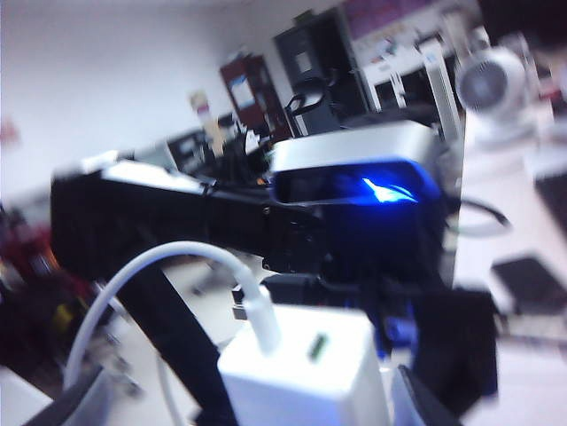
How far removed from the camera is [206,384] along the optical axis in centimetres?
44.1

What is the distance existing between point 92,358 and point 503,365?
2.643 metres

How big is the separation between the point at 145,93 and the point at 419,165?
4.509m

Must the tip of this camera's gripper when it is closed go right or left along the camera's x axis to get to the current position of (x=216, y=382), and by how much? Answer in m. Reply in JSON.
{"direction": "left", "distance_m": 0.070}

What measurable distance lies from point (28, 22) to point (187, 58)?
1778 mm

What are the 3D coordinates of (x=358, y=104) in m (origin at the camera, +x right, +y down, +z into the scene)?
(1.035, -1.594, 5.995)

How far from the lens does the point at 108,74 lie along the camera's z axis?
12.793 ft

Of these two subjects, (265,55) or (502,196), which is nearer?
(502,196)

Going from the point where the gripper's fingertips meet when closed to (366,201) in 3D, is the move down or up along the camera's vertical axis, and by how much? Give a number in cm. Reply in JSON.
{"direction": "up", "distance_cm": 4.2}

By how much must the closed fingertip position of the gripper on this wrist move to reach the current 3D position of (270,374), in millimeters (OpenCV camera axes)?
(4, 10, 22)

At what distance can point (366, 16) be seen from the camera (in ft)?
19.494

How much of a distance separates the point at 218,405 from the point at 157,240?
0.653 feet

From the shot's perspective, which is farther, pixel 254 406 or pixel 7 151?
pixel 7 151

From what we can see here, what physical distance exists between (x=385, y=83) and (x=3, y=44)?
4.529m

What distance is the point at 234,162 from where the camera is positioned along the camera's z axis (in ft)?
12.822

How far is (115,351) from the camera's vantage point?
8.598 ft

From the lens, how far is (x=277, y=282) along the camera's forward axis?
8.46 inches

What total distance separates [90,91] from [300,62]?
3371mm

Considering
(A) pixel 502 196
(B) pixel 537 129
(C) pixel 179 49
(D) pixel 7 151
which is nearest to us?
(A) pixel 502 196

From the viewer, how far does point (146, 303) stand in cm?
42.4

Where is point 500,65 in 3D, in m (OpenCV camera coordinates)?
(0.689, -0.477, 1.320)

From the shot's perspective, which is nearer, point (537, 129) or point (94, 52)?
point (537, 129)

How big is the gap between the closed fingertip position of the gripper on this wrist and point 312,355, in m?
0.030

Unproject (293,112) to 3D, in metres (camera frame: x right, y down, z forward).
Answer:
(0.022, -0.439, 1.781)

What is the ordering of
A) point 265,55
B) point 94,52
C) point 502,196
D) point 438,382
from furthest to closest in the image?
point 265,55, point 94,52, point 502,196, point 438,382

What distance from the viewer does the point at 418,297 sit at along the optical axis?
0.191m

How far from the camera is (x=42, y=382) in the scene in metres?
1.879
